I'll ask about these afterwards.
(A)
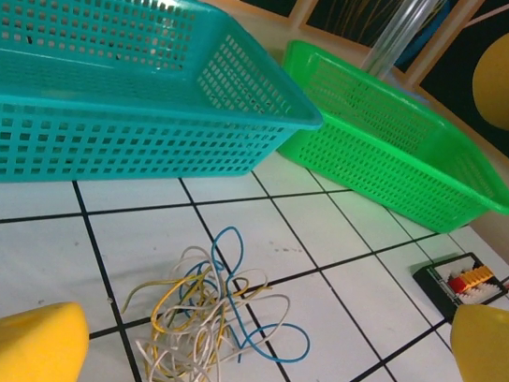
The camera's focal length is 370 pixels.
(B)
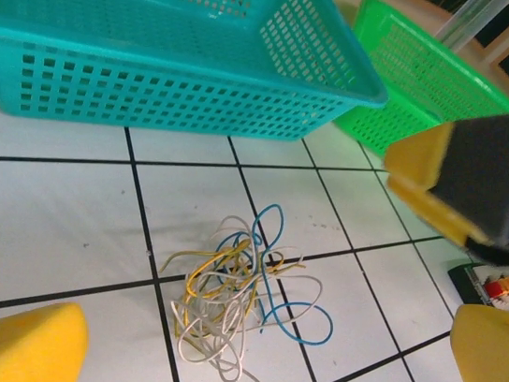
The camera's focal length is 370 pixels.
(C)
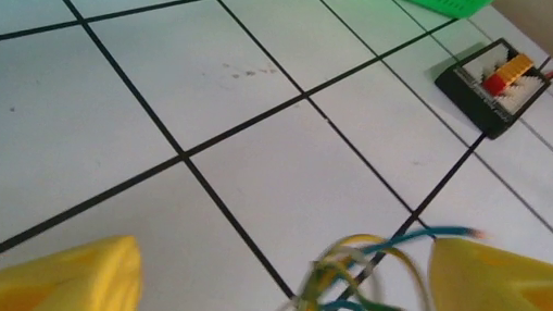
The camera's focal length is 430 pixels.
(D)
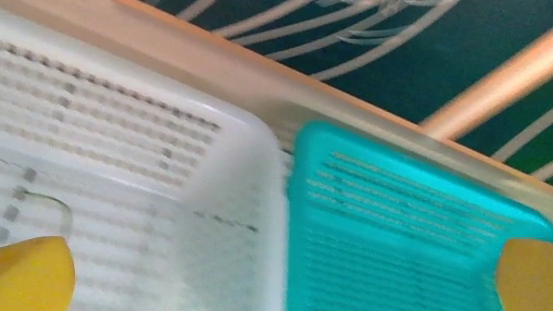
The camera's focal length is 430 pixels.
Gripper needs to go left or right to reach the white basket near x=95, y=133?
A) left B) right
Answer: A) left
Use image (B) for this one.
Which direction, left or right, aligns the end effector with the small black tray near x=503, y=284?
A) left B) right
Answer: B) right
